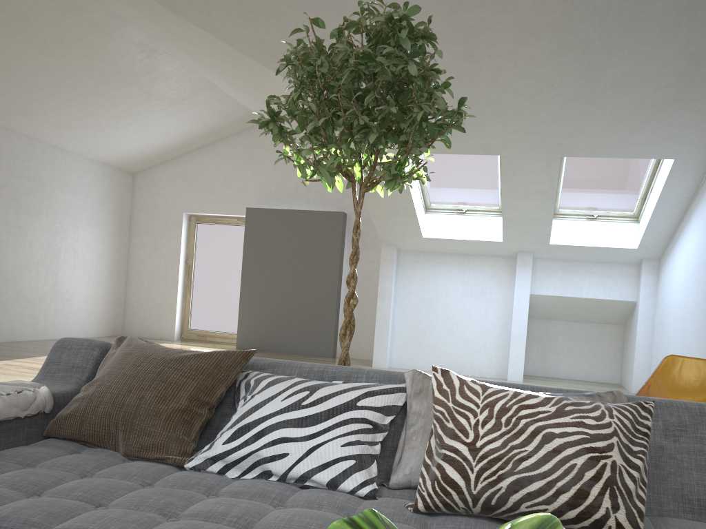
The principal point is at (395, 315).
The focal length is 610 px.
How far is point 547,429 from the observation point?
1413 millimetres

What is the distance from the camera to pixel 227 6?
492 centimetres

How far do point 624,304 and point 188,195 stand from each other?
7.08 metres

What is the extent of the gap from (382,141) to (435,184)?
5458mm

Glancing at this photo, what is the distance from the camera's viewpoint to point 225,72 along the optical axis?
22.6 ft

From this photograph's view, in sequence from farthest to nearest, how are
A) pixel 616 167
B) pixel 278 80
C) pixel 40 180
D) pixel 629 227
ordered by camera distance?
pixel 40 180, pixel 629 227, pixel 616 167, pixel 278 80

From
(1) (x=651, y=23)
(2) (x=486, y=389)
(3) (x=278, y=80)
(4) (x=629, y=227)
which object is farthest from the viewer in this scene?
(4) (x=629, y=227)

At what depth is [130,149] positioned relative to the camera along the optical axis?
9.50m

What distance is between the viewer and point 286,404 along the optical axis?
5.50 feet

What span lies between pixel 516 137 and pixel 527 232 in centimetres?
188

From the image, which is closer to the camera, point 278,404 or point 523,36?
point 278,404

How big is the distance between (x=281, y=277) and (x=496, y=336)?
3479 millimetres

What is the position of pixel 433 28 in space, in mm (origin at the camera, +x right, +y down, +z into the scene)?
(299, -2257, 4813)

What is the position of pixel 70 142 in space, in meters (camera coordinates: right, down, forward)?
(-4.64, -2.46, 8.74)

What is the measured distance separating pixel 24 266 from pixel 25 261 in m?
0.07

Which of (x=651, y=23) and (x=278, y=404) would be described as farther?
(x=651, y=23)

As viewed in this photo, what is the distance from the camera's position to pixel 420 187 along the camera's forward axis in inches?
299

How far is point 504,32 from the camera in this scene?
475 cm

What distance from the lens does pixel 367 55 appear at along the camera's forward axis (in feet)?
6.47

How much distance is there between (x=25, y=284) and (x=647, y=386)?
26.7 feet

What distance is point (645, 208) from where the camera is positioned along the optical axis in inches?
283

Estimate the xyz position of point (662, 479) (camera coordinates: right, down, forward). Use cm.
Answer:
(71, 44, 163)

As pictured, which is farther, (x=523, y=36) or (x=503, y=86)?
(x=503, y=86)
